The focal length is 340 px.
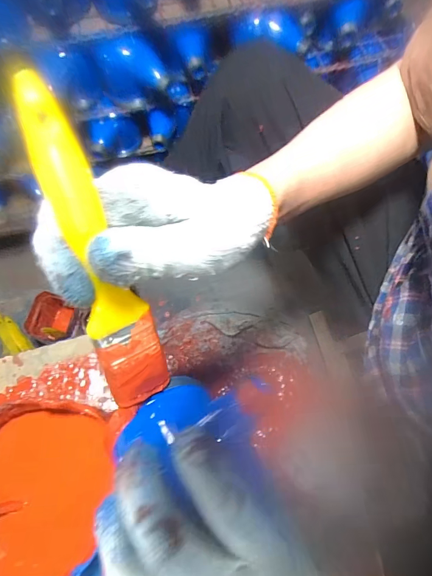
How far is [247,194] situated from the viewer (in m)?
0.224

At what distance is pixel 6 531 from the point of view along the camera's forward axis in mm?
322

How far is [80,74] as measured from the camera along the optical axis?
1.531 ft

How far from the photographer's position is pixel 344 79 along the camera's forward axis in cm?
54.0

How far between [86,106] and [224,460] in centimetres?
53.7

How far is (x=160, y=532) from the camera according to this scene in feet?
0.453

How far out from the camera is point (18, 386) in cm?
40.8

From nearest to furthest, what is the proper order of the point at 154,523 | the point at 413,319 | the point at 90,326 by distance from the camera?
the point at 154,523, the point at 90,326, the point at 413,319

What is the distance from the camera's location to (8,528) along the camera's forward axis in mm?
322

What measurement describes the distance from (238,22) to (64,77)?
24.4 centimetres

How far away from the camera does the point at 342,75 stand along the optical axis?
540mm

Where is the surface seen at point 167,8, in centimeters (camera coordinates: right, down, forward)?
(-6.2, -35.6, 44.4)

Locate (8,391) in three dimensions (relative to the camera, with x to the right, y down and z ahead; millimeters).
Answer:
(-248, 125, 404)

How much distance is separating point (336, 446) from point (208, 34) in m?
0.656

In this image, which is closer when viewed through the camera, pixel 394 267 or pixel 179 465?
pixel 179 465

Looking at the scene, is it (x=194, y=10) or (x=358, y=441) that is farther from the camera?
(x=358, y=441)

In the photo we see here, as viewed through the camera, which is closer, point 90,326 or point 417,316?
point 90,326

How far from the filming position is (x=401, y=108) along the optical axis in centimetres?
28.6

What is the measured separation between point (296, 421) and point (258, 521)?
497 millimetres

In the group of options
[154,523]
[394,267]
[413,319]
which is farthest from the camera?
[394,267]

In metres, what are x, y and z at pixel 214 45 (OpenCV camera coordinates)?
(-0.002, -0.347, 0.500)

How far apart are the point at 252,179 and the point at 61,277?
0.453 ft

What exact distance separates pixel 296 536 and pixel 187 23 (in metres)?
0.714
